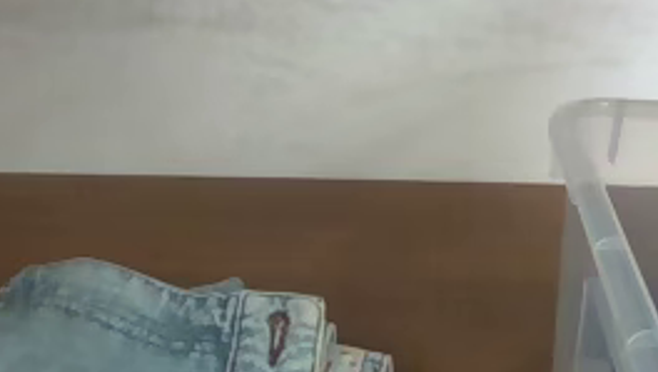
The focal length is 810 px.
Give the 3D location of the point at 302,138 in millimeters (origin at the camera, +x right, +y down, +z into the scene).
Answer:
(-21, -34, 631)

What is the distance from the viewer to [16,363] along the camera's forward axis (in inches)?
13.11

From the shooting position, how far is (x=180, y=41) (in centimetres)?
60.6

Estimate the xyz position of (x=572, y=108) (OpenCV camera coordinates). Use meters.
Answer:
(0.104, -0.032, 0.357)

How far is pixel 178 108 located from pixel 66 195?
107 mm

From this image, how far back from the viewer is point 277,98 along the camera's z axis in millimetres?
619

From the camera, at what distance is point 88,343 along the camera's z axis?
347mm

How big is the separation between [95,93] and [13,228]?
12.6 centimetres

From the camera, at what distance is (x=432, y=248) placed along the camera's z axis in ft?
1.76

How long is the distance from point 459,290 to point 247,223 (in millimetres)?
162

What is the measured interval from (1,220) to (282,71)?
0.23 metres

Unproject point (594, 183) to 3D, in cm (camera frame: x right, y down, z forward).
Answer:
(9.2, 0.0, 28.7)

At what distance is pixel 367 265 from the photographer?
1.686 feet

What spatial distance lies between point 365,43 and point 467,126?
0.10 meters

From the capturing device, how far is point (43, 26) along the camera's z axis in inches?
23.92

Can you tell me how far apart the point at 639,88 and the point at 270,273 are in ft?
1.00

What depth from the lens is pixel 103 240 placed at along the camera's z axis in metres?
0.54

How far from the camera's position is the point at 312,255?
0.52 metres
